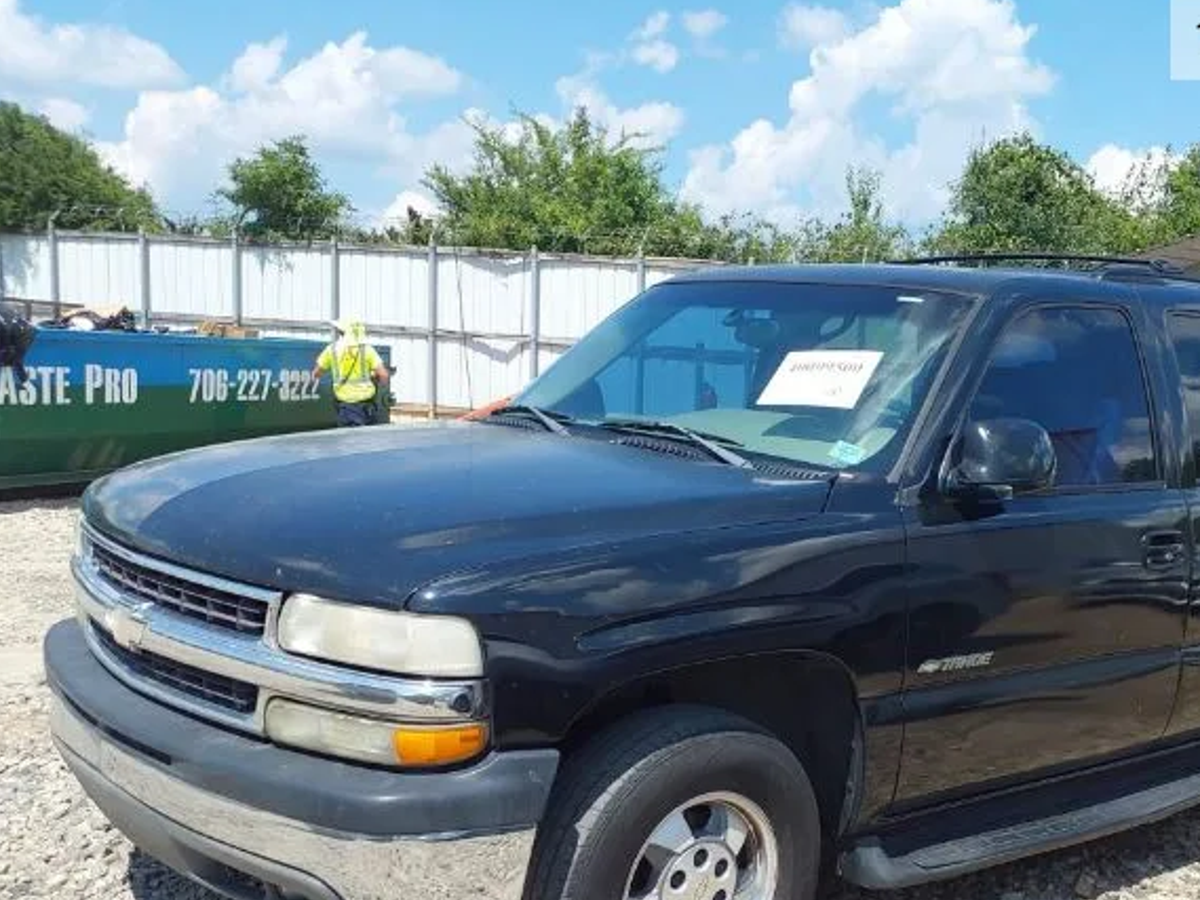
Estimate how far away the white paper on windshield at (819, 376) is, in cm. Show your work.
Opposite edges: (755, 402), (883, 354)
Real size ≈ 39.0 cm
Apparent size = √((883 − 755)² + (402 − 354)²) = 137 px
Focal length ≈ 1500 px
Depth = focal length × real size ÷ apparent size = 1500 × 39.0 ÷ 137 = 427.0 cm
